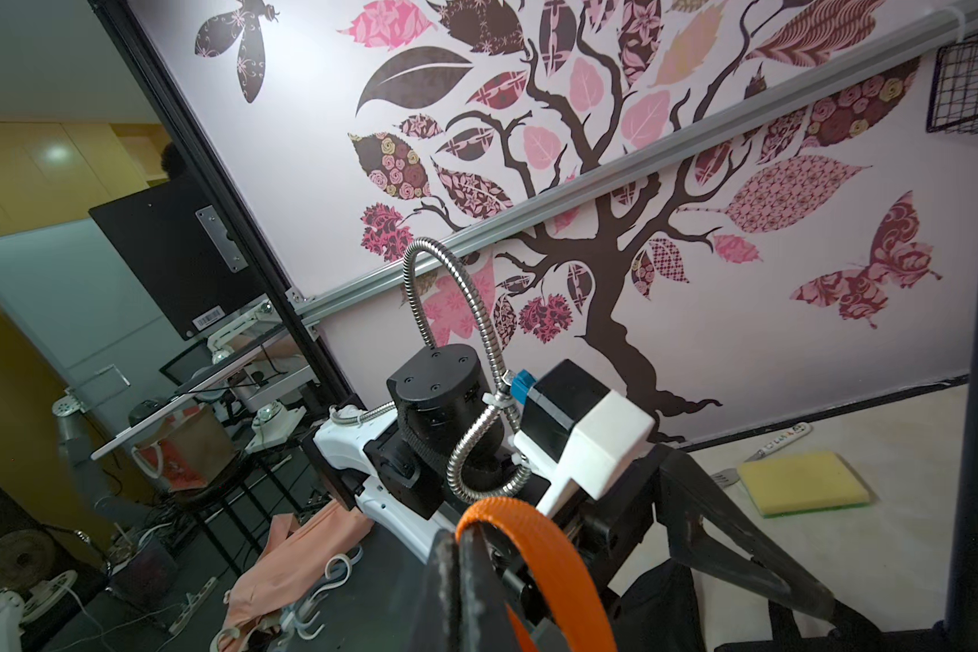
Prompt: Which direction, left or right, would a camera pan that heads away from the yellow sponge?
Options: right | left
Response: left

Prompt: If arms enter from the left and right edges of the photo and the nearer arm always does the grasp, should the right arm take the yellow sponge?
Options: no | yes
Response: yes

